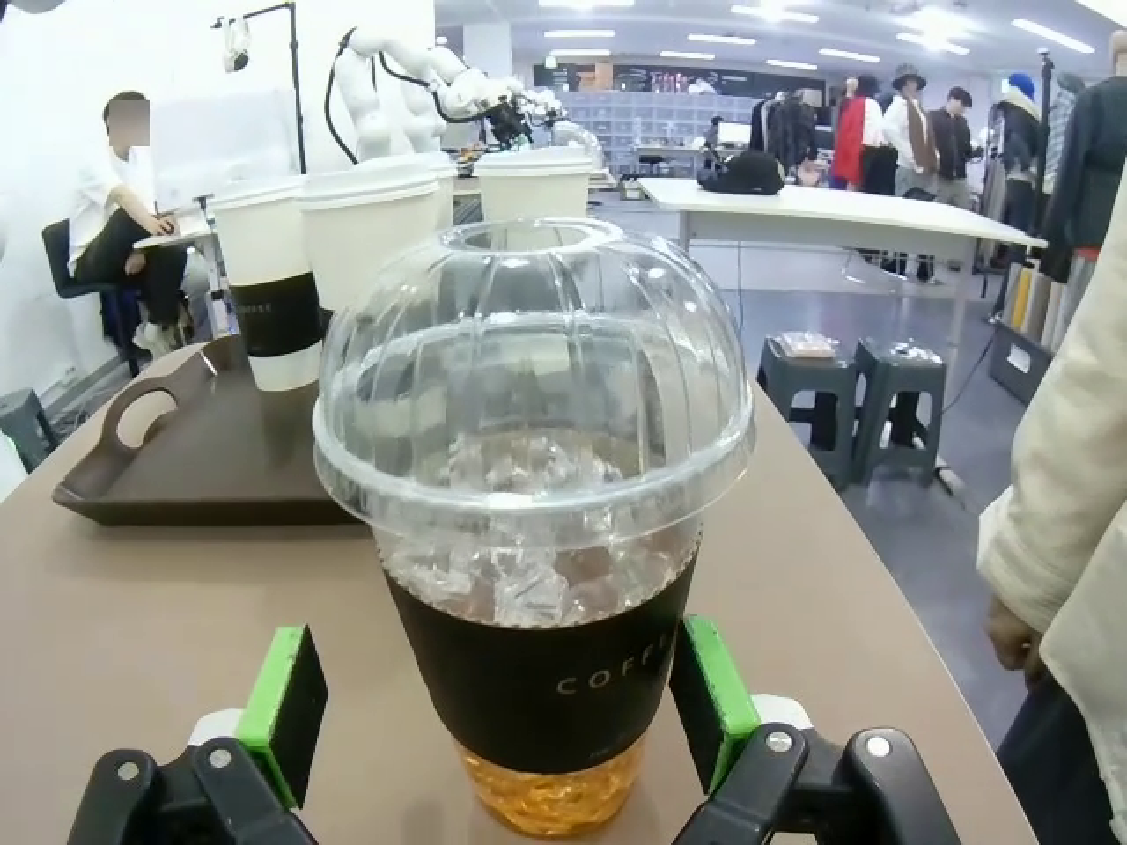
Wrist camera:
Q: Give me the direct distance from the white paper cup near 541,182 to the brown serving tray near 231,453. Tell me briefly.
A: Around 28.5 cm.
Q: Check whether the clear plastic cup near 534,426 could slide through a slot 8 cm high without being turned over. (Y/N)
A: N
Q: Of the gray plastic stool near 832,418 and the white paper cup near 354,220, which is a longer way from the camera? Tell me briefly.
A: Farther: the gray plastic stool
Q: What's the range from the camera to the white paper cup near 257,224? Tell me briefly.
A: Somewhere near 41.9 cm.
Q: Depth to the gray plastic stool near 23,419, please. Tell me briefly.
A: Maybe 183.3 cm.
